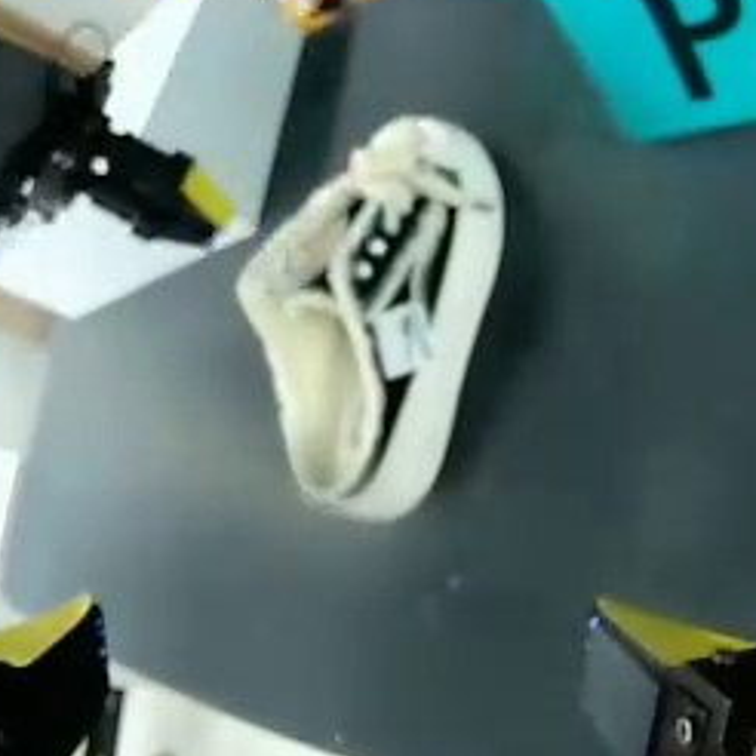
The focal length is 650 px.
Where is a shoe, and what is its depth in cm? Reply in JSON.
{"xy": [364, 308], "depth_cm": 32.1}
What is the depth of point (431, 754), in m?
0.295
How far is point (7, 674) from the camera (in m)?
0.074
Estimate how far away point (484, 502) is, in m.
0.332
